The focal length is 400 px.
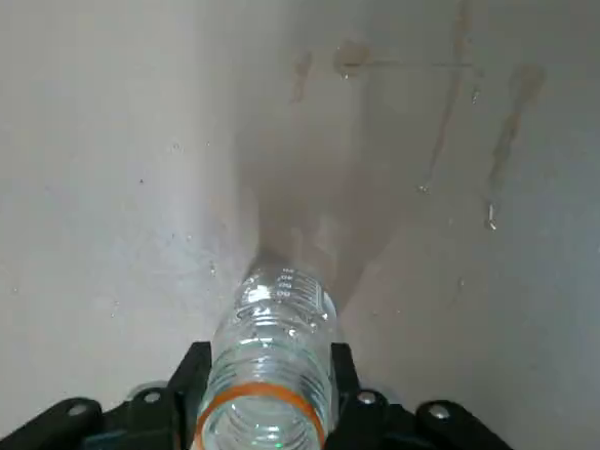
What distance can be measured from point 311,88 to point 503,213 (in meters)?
0.12

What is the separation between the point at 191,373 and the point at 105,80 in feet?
0.49

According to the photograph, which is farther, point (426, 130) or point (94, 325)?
point (94, 325)

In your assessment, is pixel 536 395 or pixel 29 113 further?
pixel 536 395

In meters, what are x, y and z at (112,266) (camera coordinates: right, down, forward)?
(-0.104, 0.023, 0.217)

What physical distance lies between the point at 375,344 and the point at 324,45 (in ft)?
0.52

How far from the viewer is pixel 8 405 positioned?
0.798ft

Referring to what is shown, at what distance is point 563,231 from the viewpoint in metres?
0.20

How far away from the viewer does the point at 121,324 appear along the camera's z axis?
0.23m

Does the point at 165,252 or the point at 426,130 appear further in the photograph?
the point at 165,252

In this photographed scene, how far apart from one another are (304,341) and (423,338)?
0.10 meters

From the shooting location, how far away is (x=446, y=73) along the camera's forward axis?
0.19 meters

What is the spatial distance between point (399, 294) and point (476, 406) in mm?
86

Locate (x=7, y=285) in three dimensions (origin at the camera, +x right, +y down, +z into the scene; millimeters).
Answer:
(-168, 35, 223)

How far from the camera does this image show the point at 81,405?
0.331ft

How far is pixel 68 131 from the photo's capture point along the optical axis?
7.90 inches

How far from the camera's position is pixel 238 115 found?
0.20 metres

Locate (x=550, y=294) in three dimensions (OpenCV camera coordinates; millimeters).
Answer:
(133, 37, 212)

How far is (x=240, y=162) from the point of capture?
201mm

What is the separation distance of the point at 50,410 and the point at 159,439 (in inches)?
1.51

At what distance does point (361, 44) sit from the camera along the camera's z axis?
18.6 centimetres
